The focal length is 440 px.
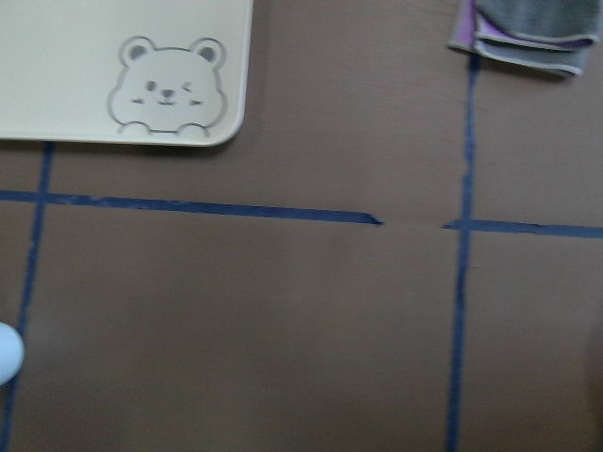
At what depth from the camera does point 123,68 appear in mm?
422

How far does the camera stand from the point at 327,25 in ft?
1.38

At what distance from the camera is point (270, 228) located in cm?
40.1

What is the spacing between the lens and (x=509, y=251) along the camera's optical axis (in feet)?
1.28

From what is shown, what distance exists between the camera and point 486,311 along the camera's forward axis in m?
0.39

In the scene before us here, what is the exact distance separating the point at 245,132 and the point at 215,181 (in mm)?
54

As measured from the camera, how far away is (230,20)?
1.389 ft

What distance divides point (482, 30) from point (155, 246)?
36.1cm

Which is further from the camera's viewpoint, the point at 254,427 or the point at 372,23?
the point at 372,23

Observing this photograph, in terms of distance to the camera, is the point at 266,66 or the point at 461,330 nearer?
the point at 461,330

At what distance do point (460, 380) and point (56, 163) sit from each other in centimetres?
42.2

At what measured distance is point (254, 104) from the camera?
41.4 centimetres

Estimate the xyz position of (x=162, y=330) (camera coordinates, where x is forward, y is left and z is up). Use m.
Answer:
(0.394, 0.127, -0.095)

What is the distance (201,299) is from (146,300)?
5.0cm

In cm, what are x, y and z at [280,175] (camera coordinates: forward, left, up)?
(40.6, 2.1, 4.6)

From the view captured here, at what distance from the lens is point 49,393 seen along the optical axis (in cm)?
39.1

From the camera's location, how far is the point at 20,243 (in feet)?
1.34

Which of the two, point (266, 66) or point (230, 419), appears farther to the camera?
point (266, 66)

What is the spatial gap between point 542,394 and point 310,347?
205 mm

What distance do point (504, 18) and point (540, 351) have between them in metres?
0.30

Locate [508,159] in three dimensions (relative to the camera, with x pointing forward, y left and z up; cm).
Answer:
(40.0, -18.9, 6.0)
